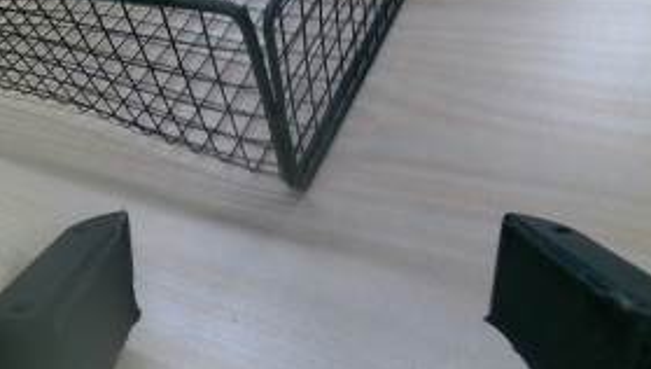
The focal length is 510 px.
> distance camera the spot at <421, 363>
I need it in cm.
15 centimeters, roughly.
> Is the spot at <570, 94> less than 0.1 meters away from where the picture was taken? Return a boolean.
false
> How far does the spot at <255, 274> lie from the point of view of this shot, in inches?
Maybe 7 inches.
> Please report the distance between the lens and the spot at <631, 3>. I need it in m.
About 0.23 meters from the camera.
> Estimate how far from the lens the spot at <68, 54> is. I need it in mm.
Roughly 255 millimeters from the viewpoint.
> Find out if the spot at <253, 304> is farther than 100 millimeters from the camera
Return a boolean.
true
